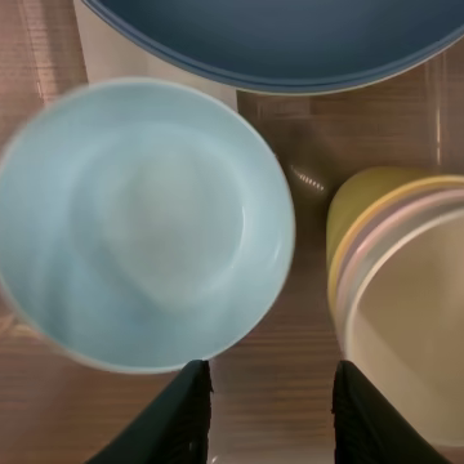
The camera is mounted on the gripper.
Question: What's the depth to the light blue bowl at (141,214)? Measure in mm. Digits only.
Answer: 218

Question: From the wrist camera, does the light blue bowl at (141,214) show up left or right of the gripper?
Answer: left

